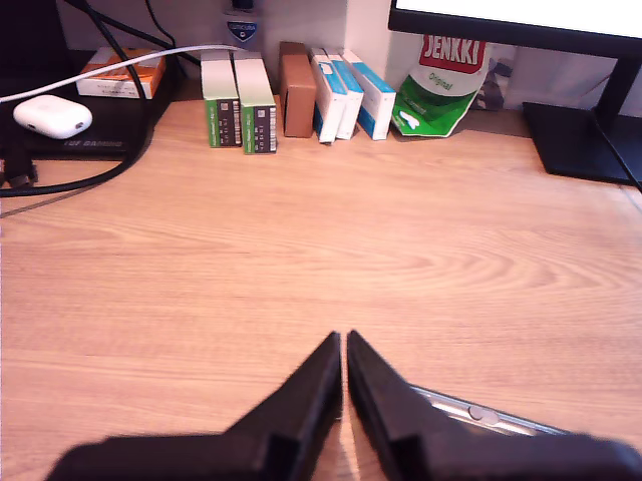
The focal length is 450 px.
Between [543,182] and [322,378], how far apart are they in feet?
1.332

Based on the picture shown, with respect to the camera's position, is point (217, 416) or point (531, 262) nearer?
point (217, 416)

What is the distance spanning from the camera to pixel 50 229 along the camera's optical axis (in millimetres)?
327

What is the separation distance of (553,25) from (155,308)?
424mm

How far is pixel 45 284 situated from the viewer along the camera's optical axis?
286mm

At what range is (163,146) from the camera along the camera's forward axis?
0.435 meters

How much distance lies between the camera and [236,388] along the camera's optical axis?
240mm

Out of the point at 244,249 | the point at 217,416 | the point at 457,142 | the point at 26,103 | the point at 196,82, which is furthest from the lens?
the point at 196,82

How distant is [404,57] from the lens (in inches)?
22.97

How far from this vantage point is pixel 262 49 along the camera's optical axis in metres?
0.571

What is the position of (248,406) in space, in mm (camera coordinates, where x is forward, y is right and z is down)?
(233, -43, 81)

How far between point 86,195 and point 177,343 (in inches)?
6.98

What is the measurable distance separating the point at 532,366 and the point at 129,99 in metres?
0.442

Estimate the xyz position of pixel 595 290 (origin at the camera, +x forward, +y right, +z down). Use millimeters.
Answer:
(323, 186, 29)

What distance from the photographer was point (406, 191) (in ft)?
1.338

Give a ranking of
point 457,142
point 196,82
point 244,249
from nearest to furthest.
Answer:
point 244,249, point 457,142, point 196,82

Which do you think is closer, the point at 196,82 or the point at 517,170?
the point at 517,170

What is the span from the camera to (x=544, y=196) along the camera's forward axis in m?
0.418

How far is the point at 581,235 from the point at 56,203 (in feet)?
1.369

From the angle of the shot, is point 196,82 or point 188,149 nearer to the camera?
point 188,149

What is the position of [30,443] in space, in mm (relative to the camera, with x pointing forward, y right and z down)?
(210, -139, 90)

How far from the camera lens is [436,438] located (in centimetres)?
5.7

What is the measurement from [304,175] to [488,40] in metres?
0.223
